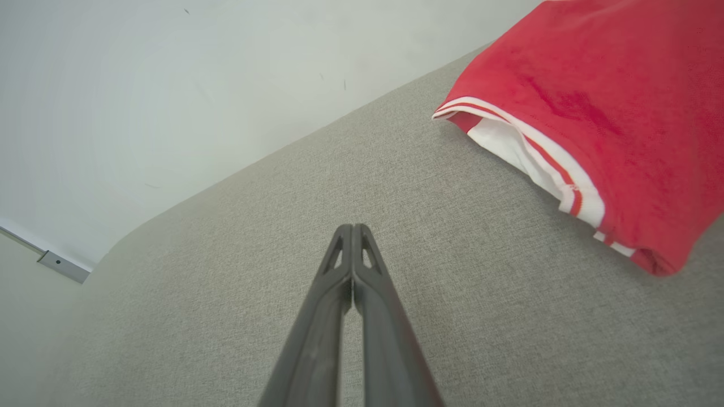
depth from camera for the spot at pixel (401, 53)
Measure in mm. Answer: The camera is 514 millimetres from the spot at pixel (401, 53).
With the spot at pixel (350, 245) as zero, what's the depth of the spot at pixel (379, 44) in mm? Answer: 411 millimetres behind.
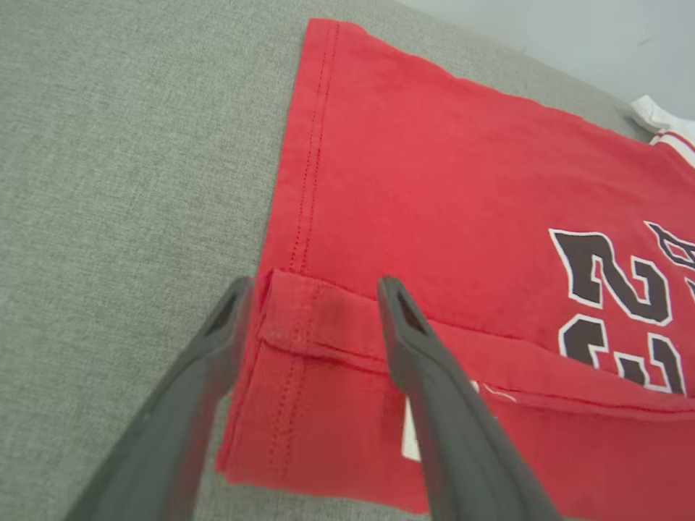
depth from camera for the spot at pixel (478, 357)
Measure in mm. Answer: The camera is 139 millimetres from the spot at pixel (478, 357).
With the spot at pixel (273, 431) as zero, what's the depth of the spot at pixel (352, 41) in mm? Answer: 85 millimetres behind.
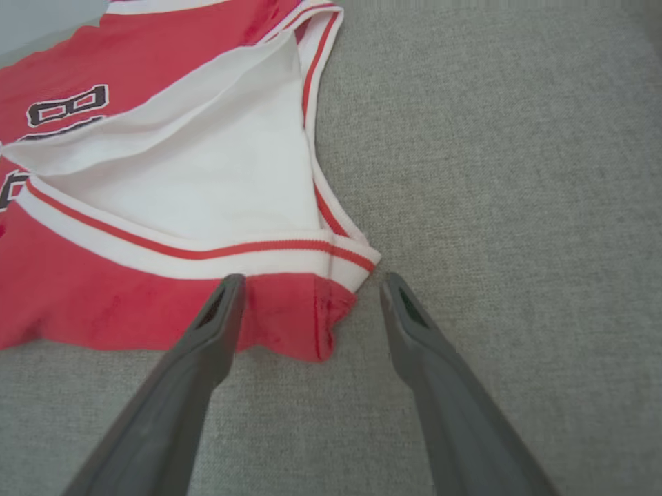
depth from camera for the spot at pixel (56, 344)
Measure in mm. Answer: The camera is 141 millimetres from the spot at pixel (56, 344).
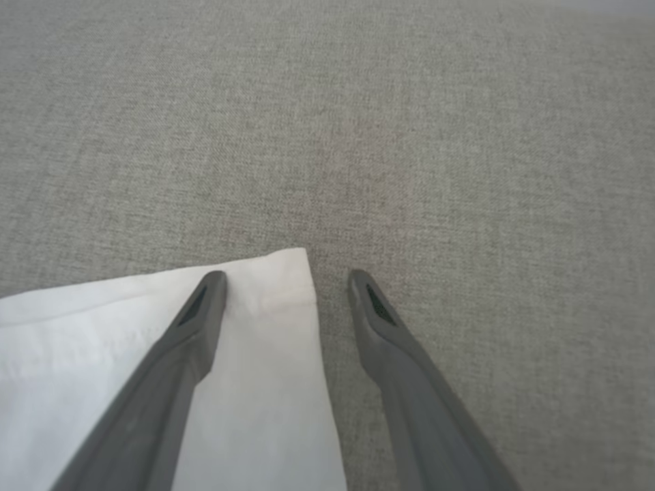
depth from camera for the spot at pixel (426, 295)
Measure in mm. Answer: The camera is 103 millimetres from the spot at pixel (426, 295).
